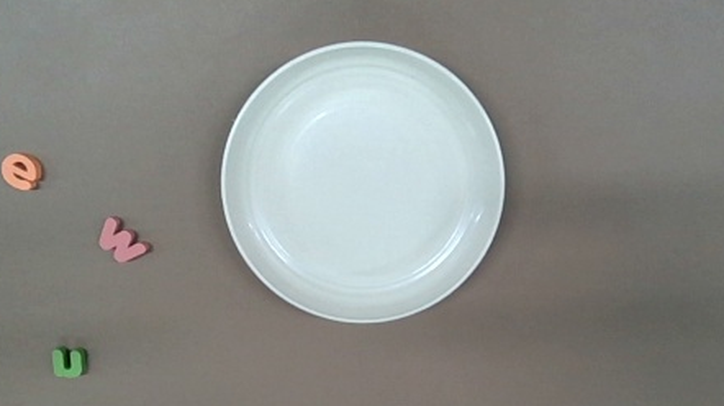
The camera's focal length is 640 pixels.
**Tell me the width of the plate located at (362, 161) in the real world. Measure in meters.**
It measures about 0.198 meters.

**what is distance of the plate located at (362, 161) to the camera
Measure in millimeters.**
Somewhere near 457 millimeters.

